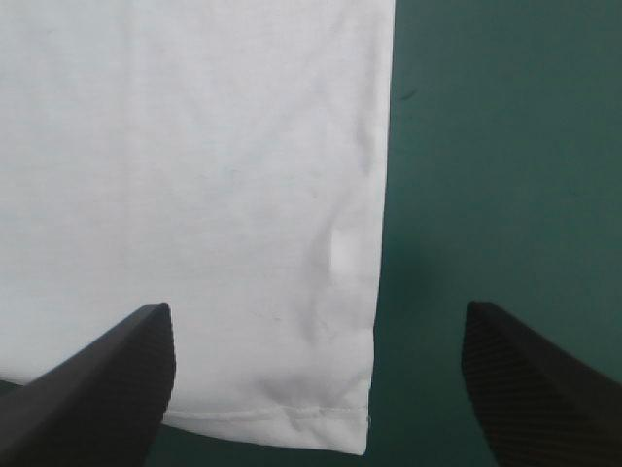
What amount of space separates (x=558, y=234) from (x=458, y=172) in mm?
52

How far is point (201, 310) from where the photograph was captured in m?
0.229

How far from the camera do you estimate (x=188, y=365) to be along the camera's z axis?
0.751 ft

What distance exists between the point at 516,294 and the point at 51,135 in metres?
0.232

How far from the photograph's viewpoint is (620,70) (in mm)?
216

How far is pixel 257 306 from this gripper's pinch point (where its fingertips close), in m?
0.107

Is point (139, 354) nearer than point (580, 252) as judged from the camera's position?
Yes

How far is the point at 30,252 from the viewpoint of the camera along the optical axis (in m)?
0.236

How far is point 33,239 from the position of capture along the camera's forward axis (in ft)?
0.773

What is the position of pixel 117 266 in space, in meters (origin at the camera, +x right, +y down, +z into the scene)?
(-0.093, 0.027, 0.233)

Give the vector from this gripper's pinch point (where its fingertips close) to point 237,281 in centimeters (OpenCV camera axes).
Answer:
(-3.5, 0.1, 10.4)

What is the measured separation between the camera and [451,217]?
222 millimetres

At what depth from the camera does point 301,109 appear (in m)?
0.226

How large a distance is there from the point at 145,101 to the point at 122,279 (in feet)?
0.282

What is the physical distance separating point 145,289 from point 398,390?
5.08 inches

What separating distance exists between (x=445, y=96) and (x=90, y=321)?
0.654ft

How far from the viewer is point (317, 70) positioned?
8.90 inches

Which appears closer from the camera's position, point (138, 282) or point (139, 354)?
point (139, 354)

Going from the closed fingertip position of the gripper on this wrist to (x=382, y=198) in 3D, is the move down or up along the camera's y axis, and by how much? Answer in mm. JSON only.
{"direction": "up", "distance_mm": 38}

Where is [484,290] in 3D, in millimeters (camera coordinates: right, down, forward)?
(80, 37, 222)

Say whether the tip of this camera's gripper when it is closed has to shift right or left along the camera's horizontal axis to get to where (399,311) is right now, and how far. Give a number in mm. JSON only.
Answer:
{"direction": "right", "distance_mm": 40}

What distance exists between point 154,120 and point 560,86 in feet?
0.617

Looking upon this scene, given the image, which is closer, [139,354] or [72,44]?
[139,354]

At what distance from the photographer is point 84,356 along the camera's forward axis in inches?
3.62

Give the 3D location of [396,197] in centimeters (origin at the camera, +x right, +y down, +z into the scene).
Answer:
(4.0, -0.6, 22.4)
